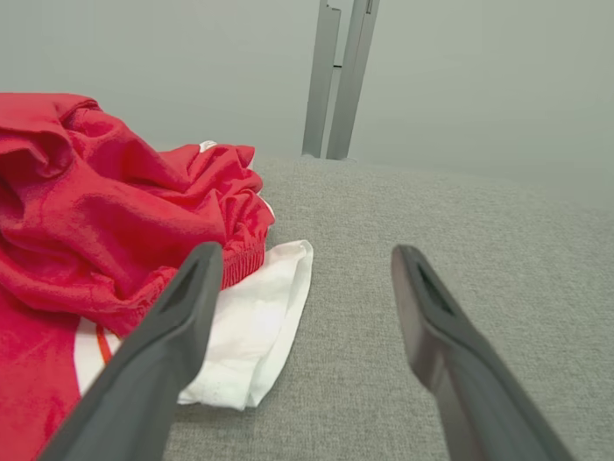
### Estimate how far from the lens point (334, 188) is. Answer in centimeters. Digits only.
36.6

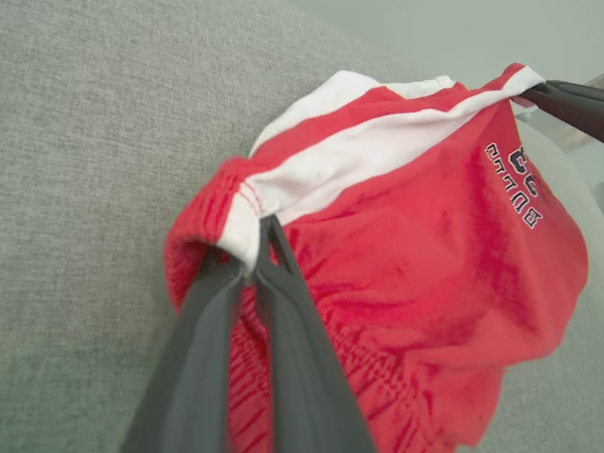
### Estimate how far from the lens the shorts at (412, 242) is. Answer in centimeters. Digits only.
18.4

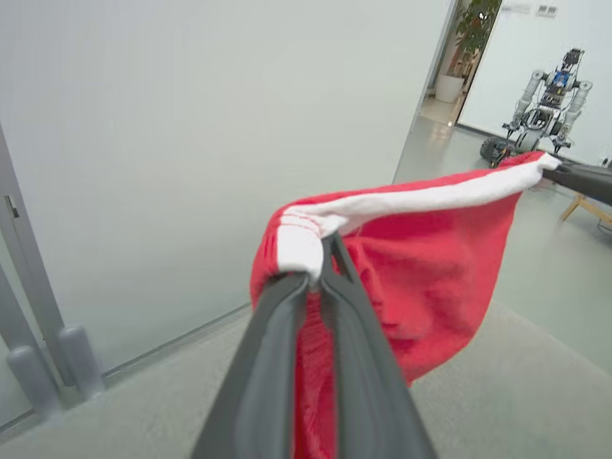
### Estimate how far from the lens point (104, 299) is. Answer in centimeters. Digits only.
55.8

